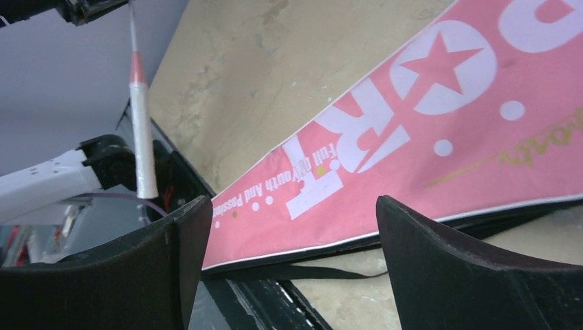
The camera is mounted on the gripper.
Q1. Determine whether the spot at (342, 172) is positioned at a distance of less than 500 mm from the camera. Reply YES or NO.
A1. YES.

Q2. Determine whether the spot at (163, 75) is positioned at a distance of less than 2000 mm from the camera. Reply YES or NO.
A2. YES.

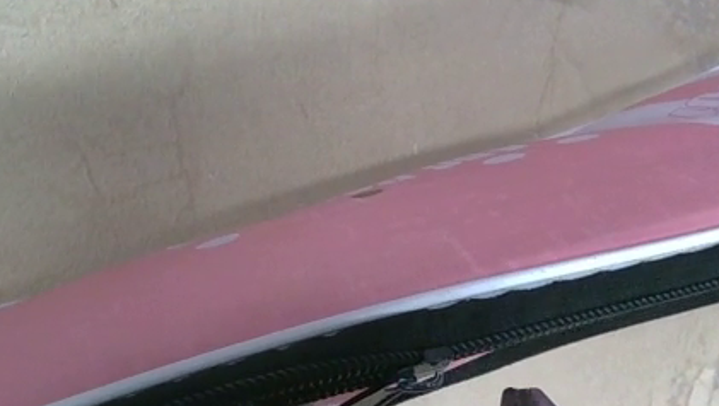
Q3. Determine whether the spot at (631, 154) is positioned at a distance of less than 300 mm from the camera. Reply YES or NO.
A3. YES.

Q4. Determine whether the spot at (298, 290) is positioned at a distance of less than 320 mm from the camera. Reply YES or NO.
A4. YES.

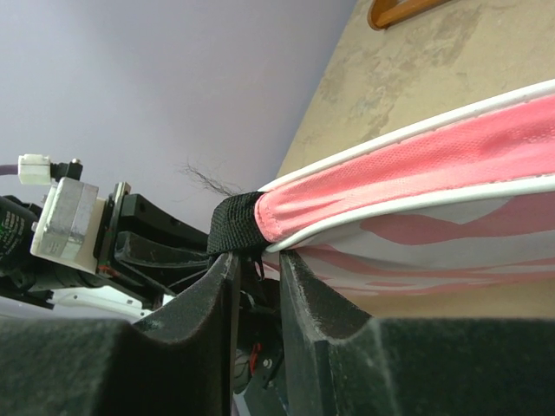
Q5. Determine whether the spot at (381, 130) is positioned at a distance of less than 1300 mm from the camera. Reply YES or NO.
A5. YES.

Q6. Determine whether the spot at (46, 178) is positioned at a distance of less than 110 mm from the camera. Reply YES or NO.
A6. NO.

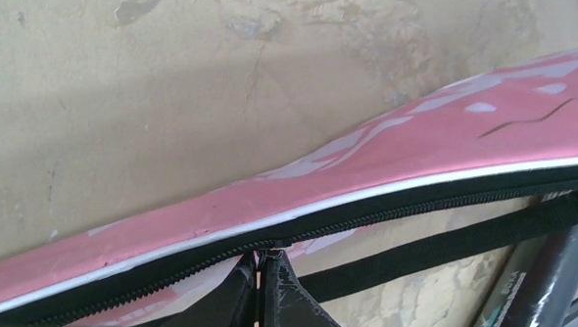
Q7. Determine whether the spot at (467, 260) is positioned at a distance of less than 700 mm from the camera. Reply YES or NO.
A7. YES.

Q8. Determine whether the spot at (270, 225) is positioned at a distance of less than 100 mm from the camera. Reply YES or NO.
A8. NO.

